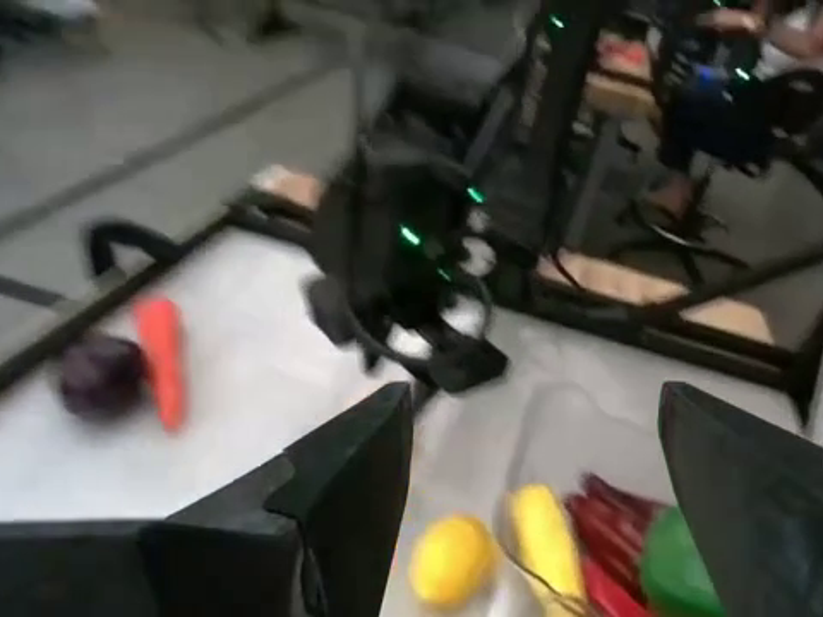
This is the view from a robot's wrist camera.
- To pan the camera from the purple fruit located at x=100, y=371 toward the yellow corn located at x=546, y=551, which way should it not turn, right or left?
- left
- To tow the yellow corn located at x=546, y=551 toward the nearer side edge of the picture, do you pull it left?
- no
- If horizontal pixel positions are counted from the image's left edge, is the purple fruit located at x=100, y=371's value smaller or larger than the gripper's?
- smaller
